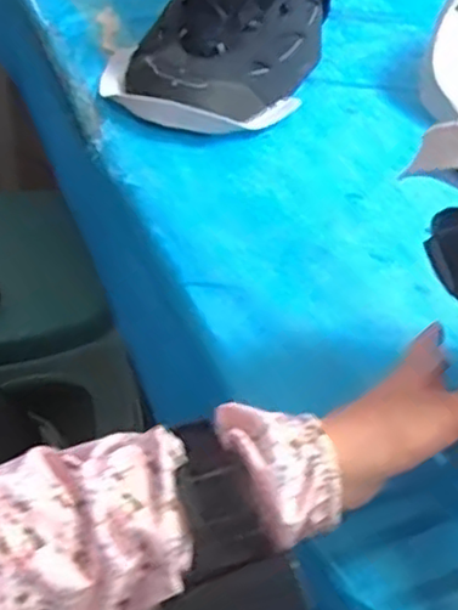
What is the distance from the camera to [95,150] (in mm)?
710

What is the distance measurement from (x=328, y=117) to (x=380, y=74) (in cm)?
10.2

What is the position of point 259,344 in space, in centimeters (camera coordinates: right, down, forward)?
(2.1, 2.8, 58.0)

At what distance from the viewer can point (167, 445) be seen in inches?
15.69

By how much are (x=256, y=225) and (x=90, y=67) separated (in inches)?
11.17

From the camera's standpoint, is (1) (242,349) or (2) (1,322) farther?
(2) (1,322)

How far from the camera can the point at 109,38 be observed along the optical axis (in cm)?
84.0

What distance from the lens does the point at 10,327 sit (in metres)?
0.959

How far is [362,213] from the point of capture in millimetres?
669

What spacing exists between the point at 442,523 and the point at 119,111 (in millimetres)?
455

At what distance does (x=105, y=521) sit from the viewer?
368 millimetres

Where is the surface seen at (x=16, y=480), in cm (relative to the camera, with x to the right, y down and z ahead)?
(-10.0, 8.2, 37.0)

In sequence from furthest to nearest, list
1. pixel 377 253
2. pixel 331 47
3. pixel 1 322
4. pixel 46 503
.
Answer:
pixel 1 322, pixel 331 47, pixel 377 253, pixel 46 503

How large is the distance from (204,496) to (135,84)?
0.470m

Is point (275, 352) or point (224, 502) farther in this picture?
point (275, 352)

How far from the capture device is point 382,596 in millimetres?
457

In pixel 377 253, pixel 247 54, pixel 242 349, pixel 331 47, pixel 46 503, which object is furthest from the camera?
pixel 331 47

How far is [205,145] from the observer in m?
0.707

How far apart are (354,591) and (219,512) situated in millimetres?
112

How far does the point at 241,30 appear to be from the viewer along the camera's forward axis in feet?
2.443

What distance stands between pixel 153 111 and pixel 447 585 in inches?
17.94

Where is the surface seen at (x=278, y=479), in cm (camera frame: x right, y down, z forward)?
(2.2, 8.1, 38.2)
